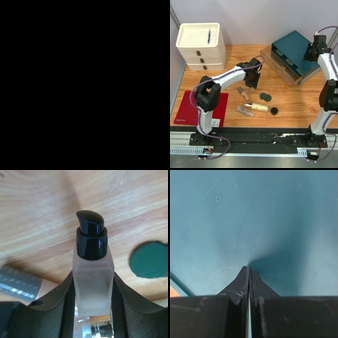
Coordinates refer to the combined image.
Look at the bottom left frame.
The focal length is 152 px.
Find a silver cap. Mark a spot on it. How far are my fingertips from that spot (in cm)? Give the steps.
Where the fingertips would meet: pixel (95, 274), depth ≈ 14.9 cm
Silver cap: pixel (16, 284), depth ≈ 16.5 cm
Forward = object depth − fingertip depth = 16.5 − 14.9 = 1.6 cm
Right of the fingertips ≈ -8.6 cm
Down from the fingertips ≈ 1.3 cm
Total distance = √(forward² + right² + down²) = √(1.6² + (-8.6)² + 1.3²) = 8.8 cm
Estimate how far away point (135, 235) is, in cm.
17.7
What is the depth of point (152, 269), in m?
0.190
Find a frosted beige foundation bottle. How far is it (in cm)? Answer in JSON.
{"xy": [92, 283], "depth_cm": 11.9}
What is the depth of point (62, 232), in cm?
16.5
